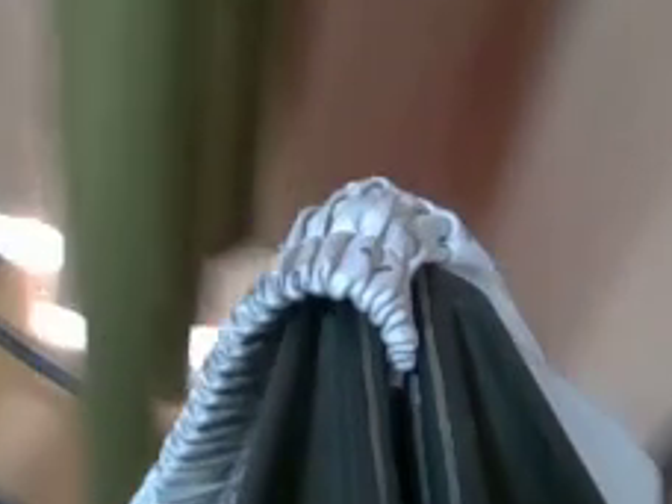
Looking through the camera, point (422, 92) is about 71.1 cm away.
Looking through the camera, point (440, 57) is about 68.7 cm away.
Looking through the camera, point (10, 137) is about 95.9 cm away.
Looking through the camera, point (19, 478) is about 95.4 cm away.
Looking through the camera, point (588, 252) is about 72.7 cm away.
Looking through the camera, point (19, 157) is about 97.4 cm away.
